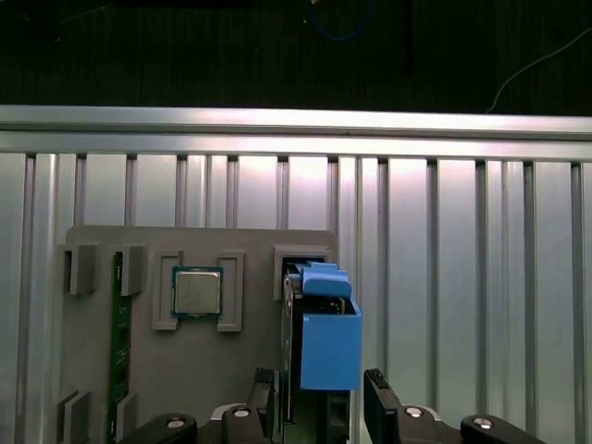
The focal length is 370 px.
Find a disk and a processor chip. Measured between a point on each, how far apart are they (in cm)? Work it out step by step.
Disk: at (326, 338), depth ~ 12.8 cm
Processor chip: at (197, 291), depth ~ 26.2 cm
Offset in the image plane ~ 8.2 cm
Depth offset = 26.2 - 12.8 = 13.4 cm
Straight-line distance = sqrt(offset in the image plane**2 + depth offset**2) = sqrt(8.2**2 + 13.4**2) = 15.7 cm
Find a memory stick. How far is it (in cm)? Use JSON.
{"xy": [116, 334], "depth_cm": 25.2}
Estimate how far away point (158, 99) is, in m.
1.05
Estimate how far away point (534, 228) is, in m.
0.29
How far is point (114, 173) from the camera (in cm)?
28.1
